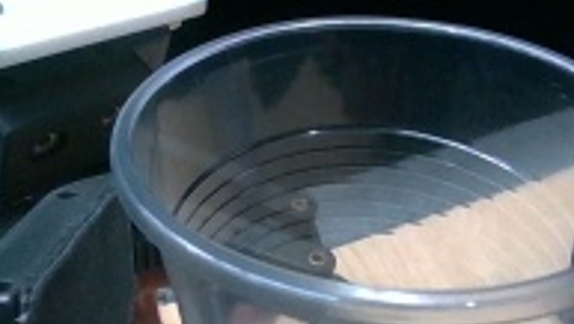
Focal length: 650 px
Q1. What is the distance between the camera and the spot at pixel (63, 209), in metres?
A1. 0.085

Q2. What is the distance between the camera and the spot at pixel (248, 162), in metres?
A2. 0.121

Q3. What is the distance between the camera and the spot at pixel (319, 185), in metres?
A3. 0.137

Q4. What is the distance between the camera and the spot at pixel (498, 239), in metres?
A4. 0.115

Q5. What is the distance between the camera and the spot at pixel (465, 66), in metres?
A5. 0.117

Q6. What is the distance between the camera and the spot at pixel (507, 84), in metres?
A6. 0.111

